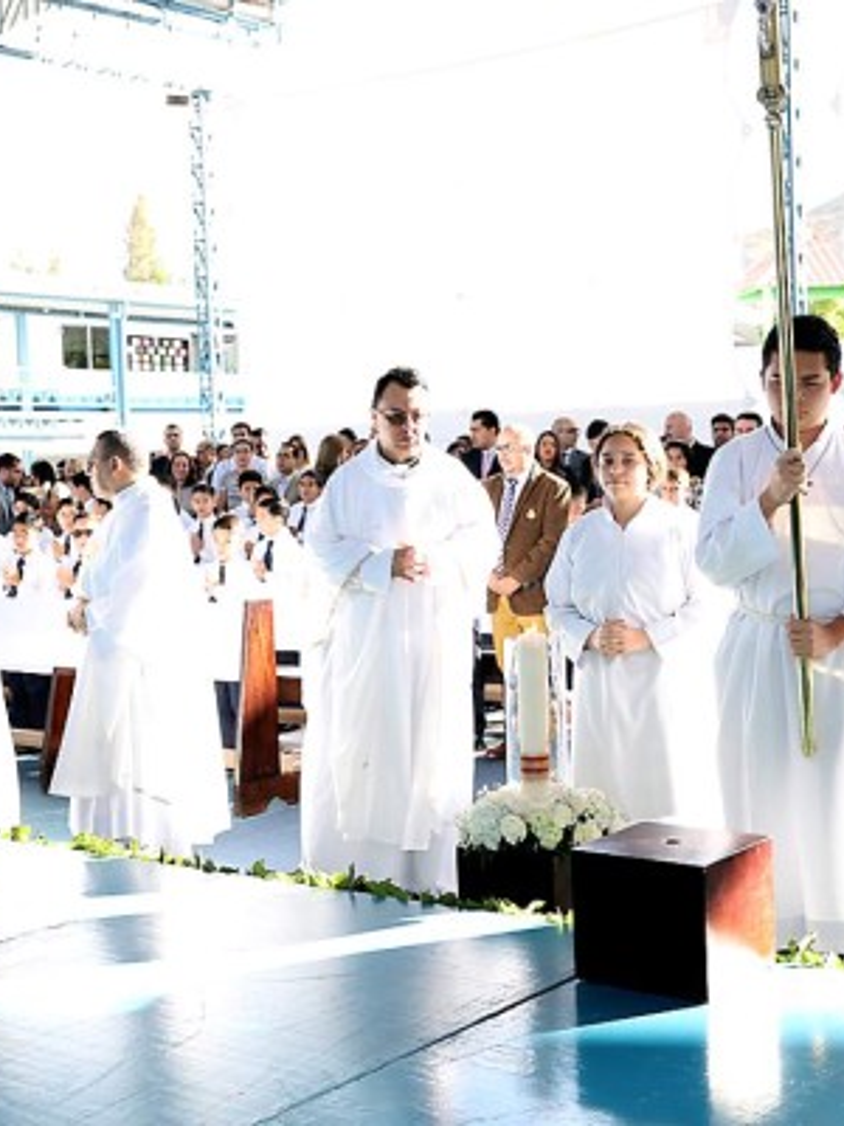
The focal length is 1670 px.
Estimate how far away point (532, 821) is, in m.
3.645
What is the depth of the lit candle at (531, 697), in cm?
378.9
